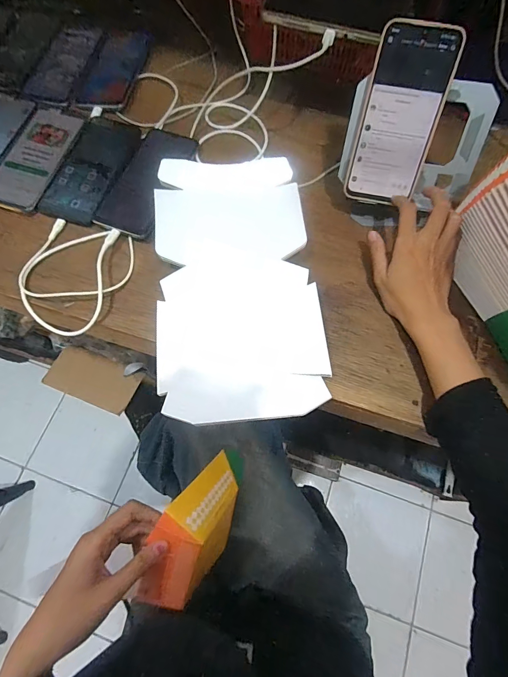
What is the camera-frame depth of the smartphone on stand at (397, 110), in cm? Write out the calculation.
Edge pixels: (429, 21), (375, 203)
Actual span across the line of sight ≈ 20.4 cm
Apparent span = √((429 − 375)² + (203 − 21)²) = 190 px
Focal length ≈ 350 px
Distance = focal length × actual span / apparent span = 350 × 20.4 / 190 = 37.6 cm
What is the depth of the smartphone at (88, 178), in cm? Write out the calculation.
Edge pixels: (119, 123), (62, 219)
Actual span across the line of sight ≈ 14.7 cm
Apparent span = √((119 − 62)² + (219 − 123)²) = 112 px
Distance = focal length × actual span / apparent span = 350 × 14.7 / 112 = 45.9 cm
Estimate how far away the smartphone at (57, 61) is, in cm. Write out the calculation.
Edge pixels: (81, 27), (42, 102)
Actual span across the line of sight ≈ 12.9 cm
Apparent span = √((81 − 42)² + (102 − 27)²) = 85 px
Distance = focal length × actual span / apparent span = 350 × 12.9 / 85 = 53.1 cm
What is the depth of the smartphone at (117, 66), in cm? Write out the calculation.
Edge pixels: (130, 31), (90, 109)
Actual span across the line of sight ≈ 13.3 cm
Apparent span = √((130 − 90)² + (109 − 31)²) = 88 px
Distance = focal length × actual span / apparent span = 350 × 13.3 / 88 = 52.9 cm
